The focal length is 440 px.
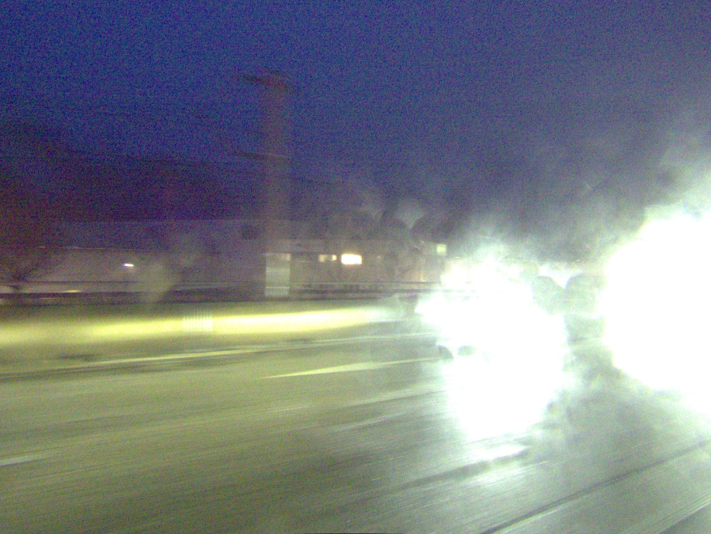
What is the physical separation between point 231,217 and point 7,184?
44.6m

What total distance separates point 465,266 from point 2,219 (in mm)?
50832

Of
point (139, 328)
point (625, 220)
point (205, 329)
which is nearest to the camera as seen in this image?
point (139, 328)

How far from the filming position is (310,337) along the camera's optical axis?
8331 millimetres

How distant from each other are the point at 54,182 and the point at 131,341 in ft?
90.7

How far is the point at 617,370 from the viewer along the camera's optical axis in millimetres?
6708

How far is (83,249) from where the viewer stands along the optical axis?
53.3 metres

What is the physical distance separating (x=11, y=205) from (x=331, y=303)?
26.9 meters

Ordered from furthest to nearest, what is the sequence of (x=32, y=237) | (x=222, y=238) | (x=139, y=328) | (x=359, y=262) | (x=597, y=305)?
1. (x=222, y=238)
2. (x=359, y=262)
3. (x=32, y=237)
4. (x=597, y=305)
5. (x=139, y=328)

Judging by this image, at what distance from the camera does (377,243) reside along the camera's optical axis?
189 feet

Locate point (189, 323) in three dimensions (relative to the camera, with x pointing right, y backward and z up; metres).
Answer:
(-2.77, -7.26, -0.91)

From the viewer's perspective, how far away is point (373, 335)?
9.09 metres

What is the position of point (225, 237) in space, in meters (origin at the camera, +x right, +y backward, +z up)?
(-21.35, -71.58, 4.63)

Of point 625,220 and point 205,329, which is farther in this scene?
point 625,220

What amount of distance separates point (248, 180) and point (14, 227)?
82.8 feet

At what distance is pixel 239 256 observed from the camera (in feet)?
230

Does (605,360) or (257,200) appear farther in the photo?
(257,200)

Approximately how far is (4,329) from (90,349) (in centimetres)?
109

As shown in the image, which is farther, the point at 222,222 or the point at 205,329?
the point at 222,222

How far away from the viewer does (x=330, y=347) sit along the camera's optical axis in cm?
841

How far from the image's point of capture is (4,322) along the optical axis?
603 cm

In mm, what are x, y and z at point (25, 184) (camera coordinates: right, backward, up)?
(-20908, -27619, 5002)

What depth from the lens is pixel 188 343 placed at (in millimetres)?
7202
